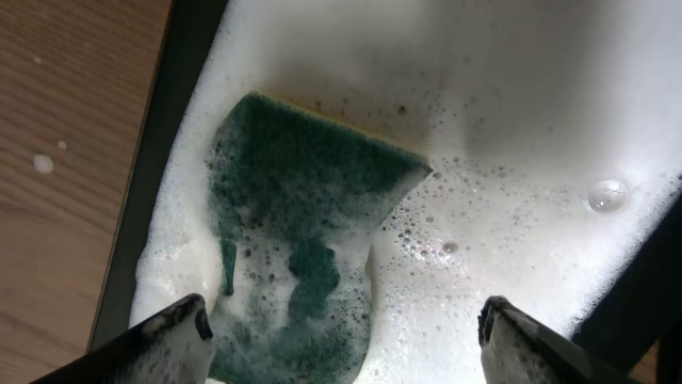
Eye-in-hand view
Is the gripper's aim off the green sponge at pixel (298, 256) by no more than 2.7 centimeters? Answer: yes
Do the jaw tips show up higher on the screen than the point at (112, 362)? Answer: Yes.
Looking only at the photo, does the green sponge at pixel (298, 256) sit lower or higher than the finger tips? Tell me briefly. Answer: In the photo, the green sponge at pixel (298, 256) appears higher than the finger tips.
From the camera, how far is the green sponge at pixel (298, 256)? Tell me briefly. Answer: The green sponge at pixel (298, 256) appears at a camera distance of 12.5 centimeters.
